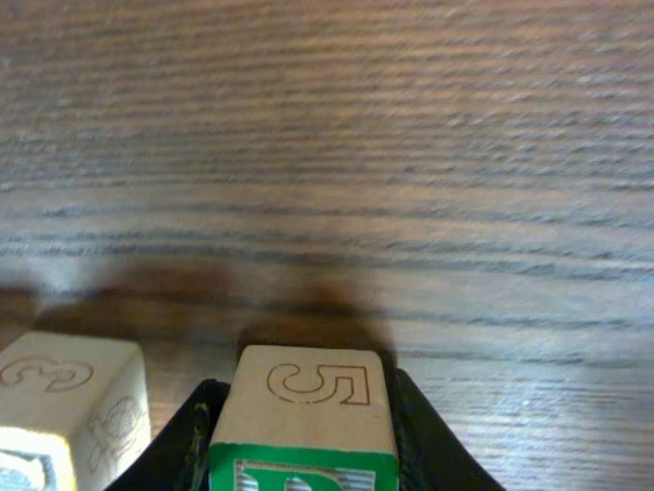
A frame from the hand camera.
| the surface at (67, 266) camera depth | 4 inches. |
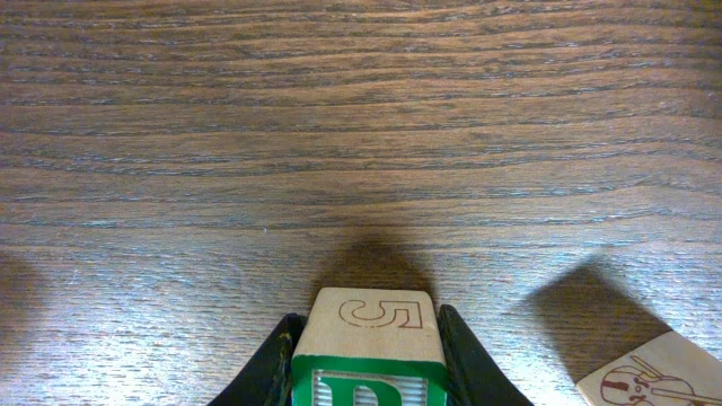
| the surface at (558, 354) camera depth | 4 inches. |
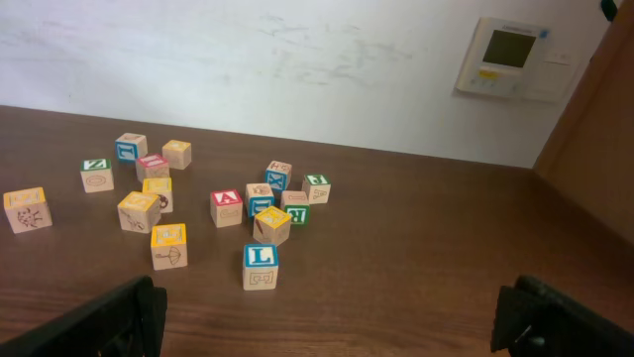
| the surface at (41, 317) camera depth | 10 inches. |
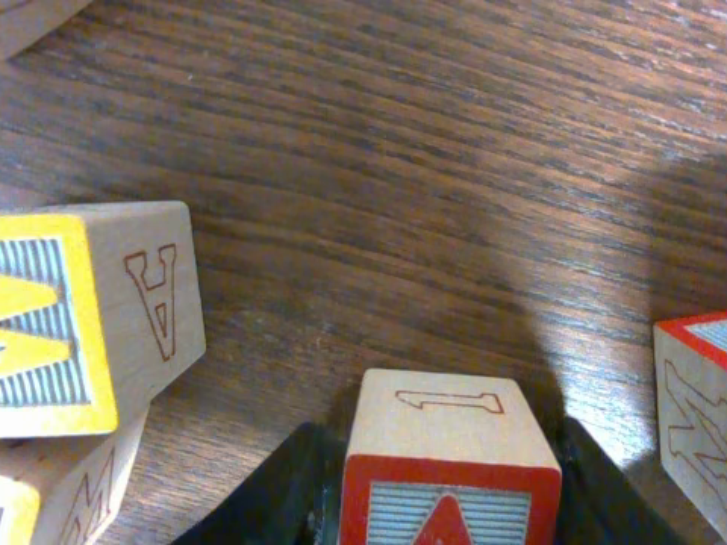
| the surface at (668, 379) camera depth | 3 inches. |
